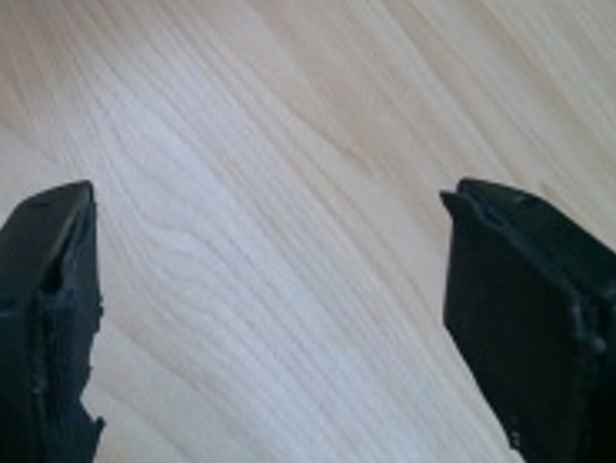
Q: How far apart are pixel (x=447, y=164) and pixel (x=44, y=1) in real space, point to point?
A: 160 millimeters.
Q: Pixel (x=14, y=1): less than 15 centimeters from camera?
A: No.
